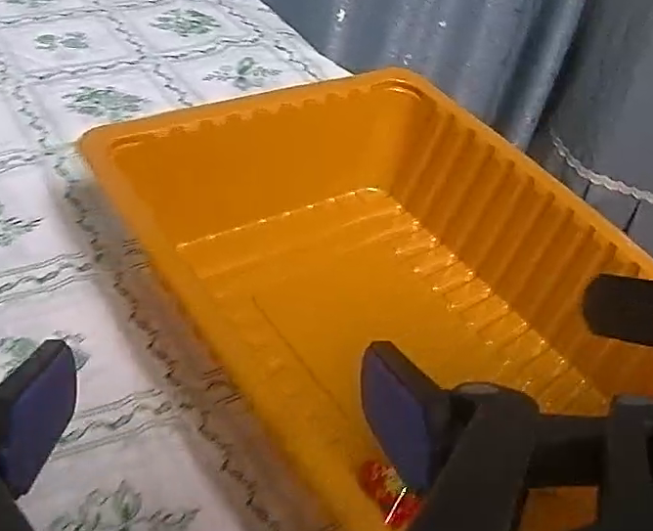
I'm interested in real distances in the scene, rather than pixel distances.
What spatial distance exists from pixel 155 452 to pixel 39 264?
0.116 meters

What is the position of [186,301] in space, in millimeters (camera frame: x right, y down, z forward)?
(-50, 13, 260)

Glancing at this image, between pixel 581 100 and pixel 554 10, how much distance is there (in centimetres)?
17.5

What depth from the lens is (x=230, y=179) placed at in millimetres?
371

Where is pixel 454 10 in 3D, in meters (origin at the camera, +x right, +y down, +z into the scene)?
(0.241, -0.455, 1.259)

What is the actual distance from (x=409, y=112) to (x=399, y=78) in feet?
0.069

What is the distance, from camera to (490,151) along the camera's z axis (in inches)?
15.32

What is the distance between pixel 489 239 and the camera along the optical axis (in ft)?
1.291

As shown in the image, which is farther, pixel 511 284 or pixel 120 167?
pixel 511 284

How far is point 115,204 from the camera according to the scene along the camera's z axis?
288mm

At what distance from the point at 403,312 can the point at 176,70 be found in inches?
9.49

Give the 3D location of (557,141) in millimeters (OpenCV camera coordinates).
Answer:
(459, -232, 1375)

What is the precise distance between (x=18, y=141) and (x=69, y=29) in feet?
0.496

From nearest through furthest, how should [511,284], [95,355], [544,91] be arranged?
[95,355] → [511,284] → [544,91]

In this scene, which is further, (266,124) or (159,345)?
(266,124)

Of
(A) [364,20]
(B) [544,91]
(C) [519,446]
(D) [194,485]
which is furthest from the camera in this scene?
(B) [544,91]

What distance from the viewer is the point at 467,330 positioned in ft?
1.225

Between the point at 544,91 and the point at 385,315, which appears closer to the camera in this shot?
the point at 385,315

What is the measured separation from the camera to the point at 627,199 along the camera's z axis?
4.348ft

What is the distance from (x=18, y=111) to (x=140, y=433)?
0.234m

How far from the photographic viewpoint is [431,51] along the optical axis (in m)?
1.313

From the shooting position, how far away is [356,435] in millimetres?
311

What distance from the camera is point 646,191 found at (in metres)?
1.320
